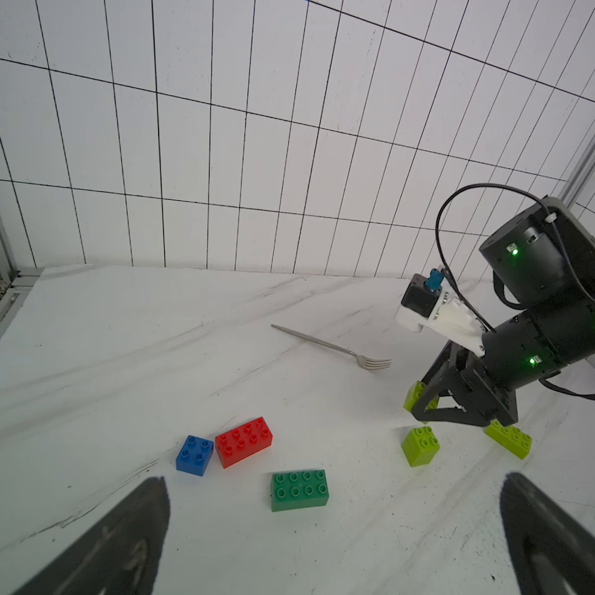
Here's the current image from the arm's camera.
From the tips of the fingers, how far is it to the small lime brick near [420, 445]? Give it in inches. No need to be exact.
15 inches
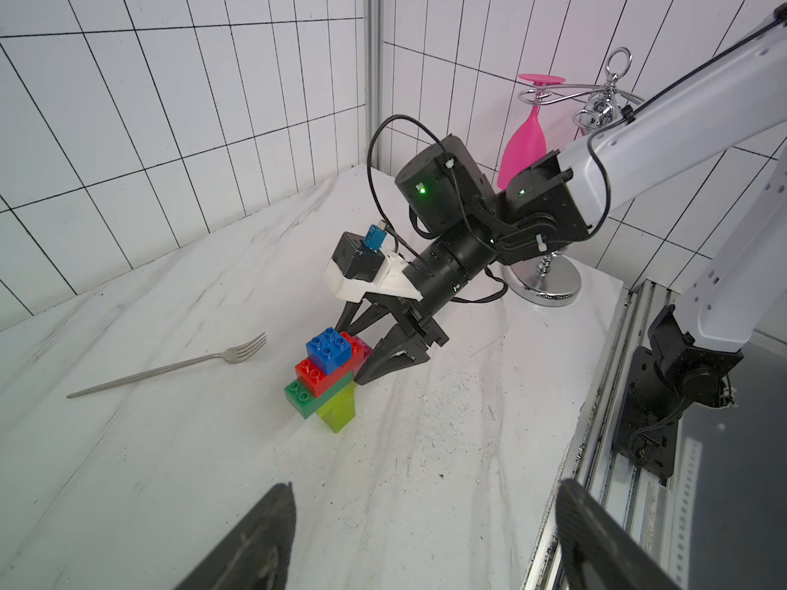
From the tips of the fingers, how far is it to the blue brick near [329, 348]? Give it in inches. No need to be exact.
10 inches
